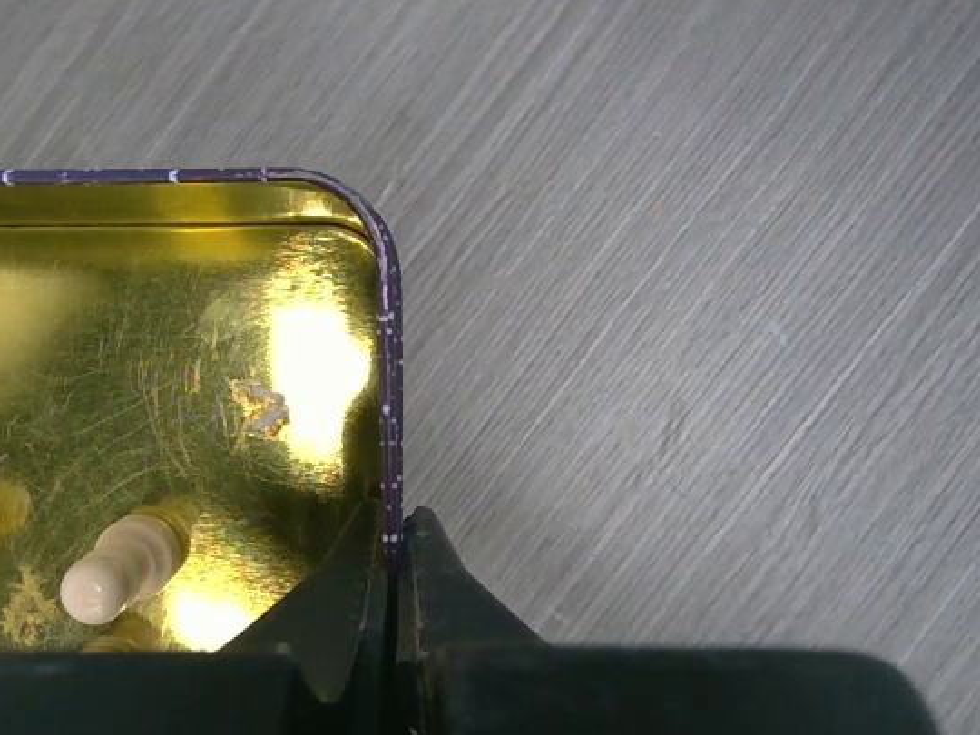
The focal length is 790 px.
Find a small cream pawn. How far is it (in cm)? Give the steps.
Pixel: (126, 568)
Edge pixels: (94, 545), (147, 598)
Apparent span = sqrt((147 - 94)^2 + (598 - 545)^2) = 75 px
Actual span ≈ 1.4 cm
Distance from the camera = focal length * actual span / apparent span = 790 * 1.4 / 75 = 14.7 cm
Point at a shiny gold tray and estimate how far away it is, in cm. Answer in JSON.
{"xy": [131, 296], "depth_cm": 16.0}
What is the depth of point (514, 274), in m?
0.252
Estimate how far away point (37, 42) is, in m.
0.260
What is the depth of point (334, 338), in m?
0.160
